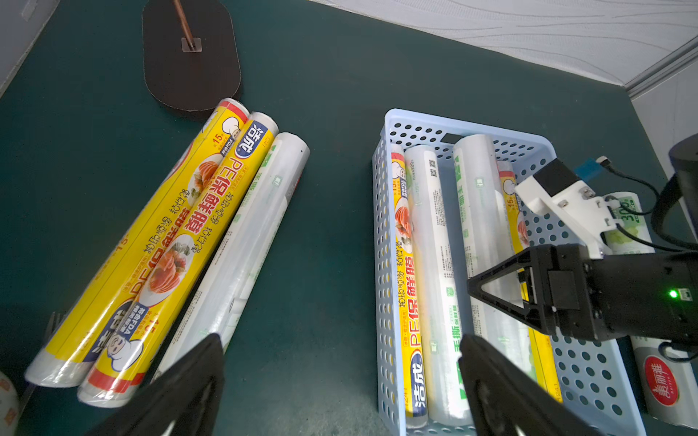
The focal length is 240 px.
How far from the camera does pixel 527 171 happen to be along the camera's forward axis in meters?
0.378

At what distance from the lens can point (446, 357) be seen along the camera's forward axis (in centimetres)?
25.5

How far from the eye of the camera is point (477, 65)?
51.3 cm

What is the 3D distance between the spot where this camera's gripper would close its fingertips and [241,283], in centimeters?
18.1

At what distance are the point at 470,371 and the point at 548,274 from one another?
0.163 m

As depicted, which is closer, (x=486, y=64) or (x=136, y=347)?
(x=136, y=347)

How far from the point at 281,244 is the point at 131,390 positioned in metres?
0.177

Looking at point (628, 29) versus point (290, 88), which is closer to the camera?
point (290, 88)

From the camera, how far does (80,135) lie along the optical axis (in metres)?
0.296

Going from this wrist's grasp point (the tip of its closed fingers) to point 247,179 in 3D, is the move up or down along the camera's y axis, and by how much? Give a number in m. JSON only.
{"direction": "up", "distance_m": 0.085}

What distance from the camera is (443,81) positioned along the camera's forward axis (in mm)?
472

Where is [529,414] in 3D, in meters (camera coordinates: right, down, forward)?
(0.050, 0.051, 0.066)

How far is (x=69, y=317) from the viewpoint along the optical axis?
8.29 inches

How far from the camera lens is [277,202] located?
10.91 inches

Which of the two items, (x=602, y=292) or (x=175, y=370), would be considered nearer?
(x=175, y=370)

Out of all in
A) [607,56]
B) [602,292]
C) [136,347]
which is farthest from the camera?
[607,56]

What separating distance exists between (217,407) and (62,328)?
0.750 feet

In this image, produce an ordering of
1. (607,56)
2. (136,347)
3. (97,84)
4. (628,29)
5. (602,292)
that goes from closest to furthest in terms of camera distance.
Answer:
(602,292)
(136,347)
(97,84)
(628,29)
(607,56)

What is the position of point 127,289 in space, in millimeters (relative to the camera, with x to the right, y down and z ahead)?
(-204, 69, 230)

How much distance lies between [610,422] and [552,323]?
17.9cm

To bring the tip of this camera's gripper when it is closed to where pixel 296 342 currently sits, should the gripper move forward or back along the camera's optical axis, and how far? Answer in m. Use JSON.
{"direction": "forward", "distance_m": 0.178}

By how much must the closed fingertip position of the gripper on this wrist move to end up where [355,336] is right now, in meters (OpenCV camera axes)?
(0.013, 0.088, 0.194)

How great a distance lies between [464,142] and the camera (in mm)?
336

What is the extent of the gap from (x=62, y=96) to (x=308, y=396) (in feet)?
1.482

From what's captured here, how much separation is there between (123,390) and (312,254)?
20.0 centimetres

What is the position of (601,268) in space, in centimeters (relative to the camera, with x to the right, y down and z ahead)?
(19.9, 4.2, 18.9)

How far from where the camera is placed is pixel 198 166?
0.276 metres
